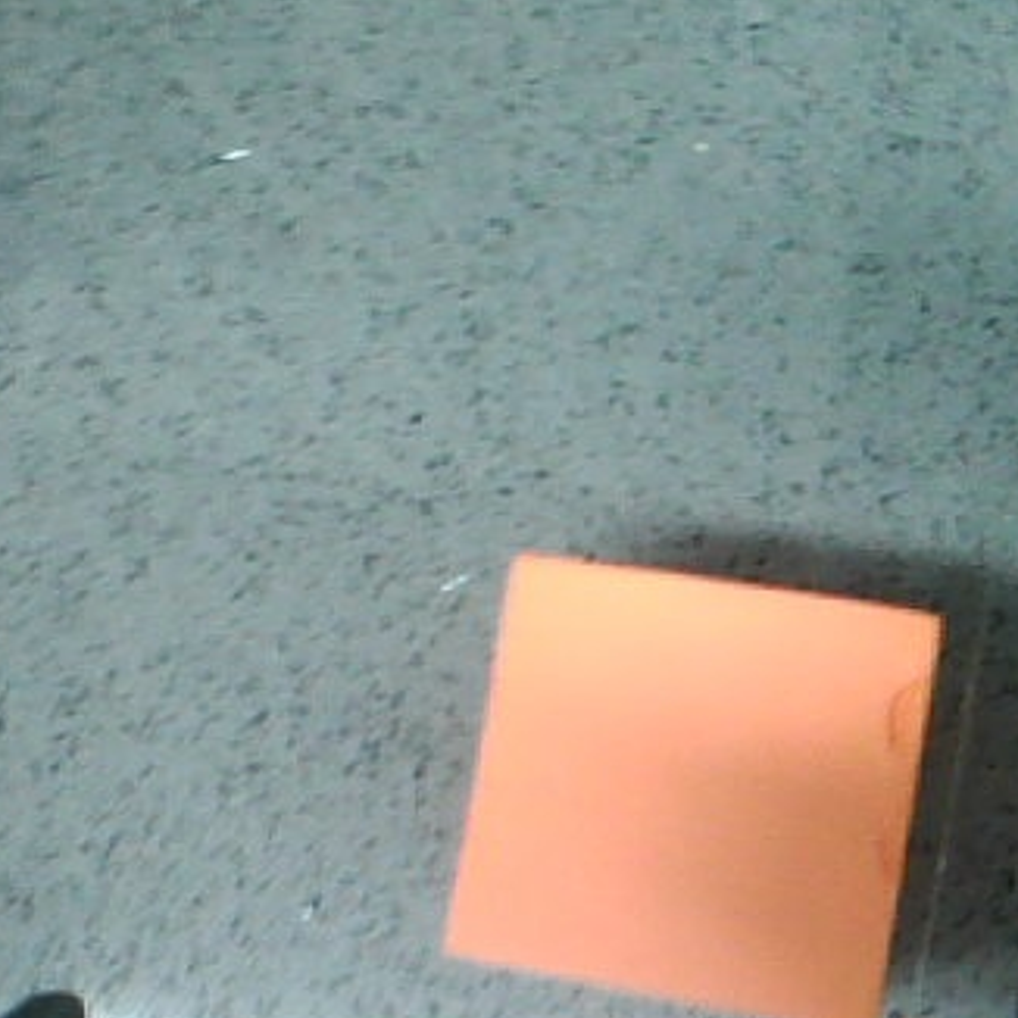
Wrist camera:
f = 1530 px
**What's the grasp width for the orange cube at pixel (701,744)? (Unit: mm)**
60 mm

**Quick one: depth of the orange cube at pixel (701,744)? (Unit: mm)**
214 mm

